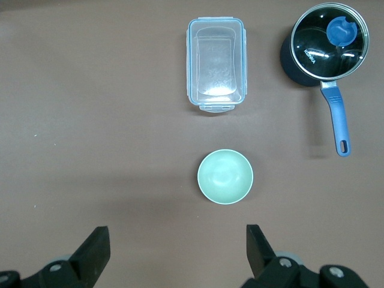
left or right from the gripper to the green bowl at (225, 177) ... right
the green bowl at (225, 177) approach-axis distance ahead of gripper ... 16.8in
